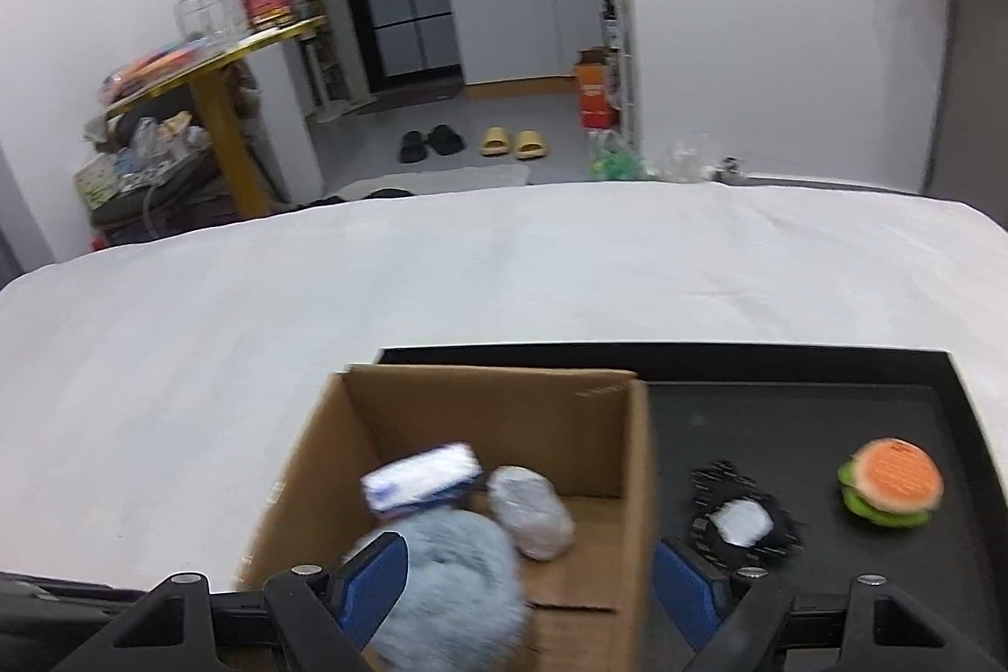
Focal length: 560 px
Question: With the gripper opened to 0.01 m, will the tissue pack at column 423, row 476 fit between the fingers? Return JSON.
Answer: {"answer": false}

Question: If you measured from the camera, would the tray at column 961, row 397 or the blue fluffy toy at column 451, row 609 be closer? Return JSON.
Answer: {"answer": "blue fluffy toy"}

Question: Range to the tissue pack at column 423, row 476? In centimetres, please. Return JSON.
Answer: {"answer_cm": 24.6}

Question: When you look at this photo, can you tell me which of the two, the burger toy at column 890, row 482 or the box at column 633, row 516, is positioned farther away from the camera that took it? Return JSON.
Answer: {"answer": "burger toy"}

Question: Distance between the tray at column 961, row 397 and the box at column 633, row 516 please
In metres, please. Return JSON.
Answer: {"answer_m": 0.267}

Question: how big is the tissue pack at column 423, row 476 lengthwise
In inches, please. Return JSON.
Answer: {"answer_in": 2.1}

